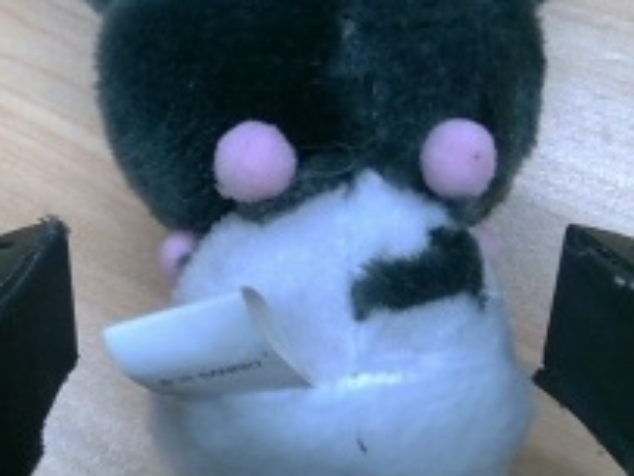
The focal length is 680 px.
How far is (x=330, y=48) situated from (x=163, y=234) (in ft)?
0.20

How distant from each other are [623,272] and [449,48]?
0.118ft

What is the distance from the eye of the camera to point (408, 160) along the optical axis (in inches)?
3.58

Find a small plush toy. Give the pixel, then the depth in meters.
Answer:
(327,163), 0.090 meters

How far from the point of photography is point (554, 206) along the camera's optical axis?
0.438 ft

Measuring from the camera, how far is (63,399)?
0.423ft

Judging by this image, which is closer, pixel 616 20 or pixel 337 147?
pixel 337 147

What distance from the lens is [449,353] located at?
3.25 inches

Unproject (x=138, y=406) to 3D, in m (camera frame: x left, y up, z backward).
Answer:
(0.035, -0.033, -0.128)

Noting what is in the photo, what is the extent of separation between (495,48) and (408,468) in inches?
2.24

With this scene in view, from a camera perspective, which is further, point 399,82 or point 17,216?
point 17,216

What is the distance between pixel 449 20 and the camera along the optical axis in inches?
3.66

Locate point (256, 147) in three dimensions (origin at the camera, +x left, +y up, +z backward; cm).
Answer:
(0.8, 1.1, -8.6)

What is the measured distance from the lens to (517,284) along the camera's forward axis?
131mm

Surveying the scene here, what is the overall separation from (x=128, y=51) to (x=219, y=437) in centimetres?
5.5

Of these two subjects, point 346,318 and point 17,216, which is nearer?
point 346,318

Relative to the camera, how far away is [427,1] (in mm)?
93

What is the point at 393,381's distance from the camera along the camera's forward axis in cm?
8.0
